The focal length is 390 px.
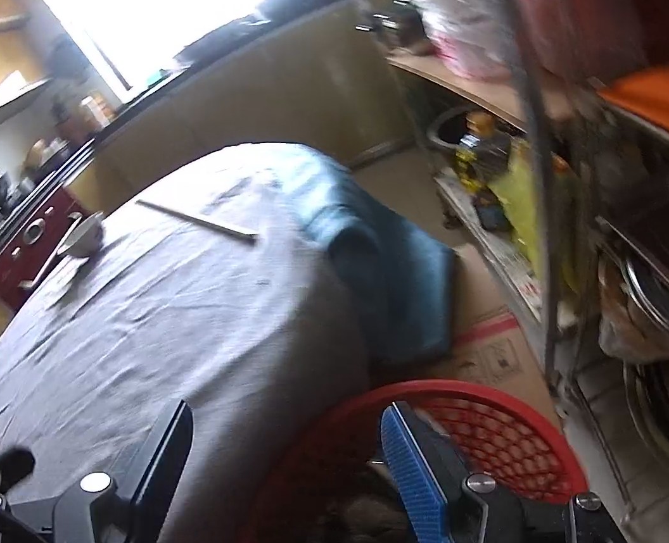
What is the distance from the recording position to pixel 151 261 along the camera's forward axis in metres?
0.510

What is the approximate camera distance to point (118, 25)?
5.416 ft

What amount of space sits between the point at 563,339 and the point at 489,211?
326mm

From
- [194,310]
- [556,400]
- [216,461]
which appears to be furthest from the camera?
[556,400]

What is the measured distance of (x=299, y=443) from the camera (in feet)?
0.878

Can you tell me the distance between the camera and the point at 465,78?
554 mm

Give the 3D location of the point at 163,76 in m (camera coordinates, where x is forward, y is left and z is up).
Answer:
(1.855, 0.918, 1.128)

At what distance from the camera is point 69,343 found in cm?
45.8

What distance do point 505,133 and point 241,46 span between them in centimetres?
114.9

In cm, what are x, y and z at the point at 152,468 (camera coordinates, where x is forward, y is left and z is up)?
(7.8, 4.3, -4.8)

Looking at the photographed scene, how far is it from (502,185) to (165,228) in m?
0.551

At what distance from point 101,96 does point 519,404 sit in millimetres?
2417

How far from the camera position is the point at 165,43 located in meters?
1.790

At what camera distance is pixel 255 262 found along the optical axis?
38.2cm

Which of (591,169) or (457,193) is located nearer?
(591,169)

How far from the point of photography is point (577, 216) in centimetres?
47.1

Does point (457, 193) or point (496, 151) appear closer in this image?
point (496, 151)

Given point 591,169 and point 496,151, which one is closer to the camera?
point 591,169

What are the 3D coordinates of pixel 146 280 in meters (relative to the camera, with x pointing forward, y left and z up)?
(0.476, 0.248, -0.009)

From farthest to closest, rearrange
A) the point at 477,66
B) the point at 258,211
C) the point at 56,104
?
the point at 56,104 → the point at 477,66 → the point at 258,211

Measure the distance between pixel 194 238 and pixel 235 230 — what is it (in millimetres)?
88

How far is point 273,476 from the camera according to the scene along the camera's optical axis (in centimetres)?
25.3

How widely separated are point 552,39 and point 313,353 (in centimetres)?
39.0
